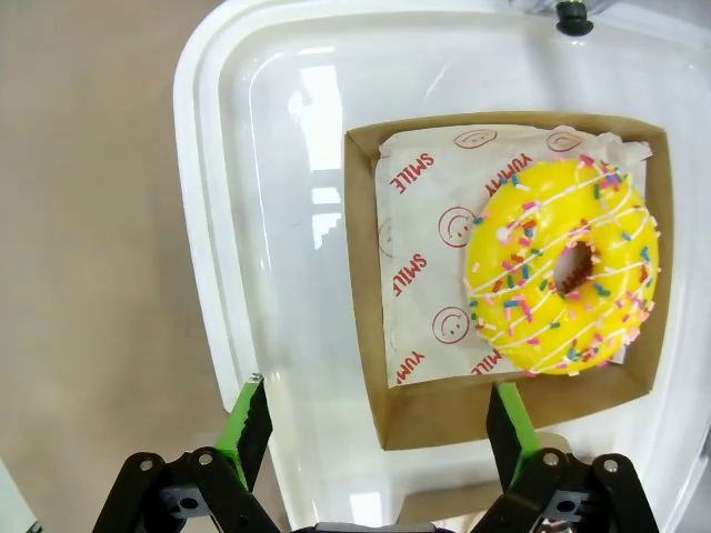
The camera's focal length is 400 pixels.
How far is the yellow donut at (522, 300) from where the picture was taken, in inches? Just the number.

5.7

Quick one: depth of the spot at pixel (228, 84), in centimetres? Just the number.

14.3

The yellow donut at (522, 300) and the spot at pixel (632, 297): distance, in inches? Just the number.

2.1

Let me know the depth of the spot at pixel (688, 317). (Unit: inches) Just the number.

7.3

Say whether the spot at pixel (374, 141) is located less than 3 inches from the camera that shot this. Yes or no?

No.

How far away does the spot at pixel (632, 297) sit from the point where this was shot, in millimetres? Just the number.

141

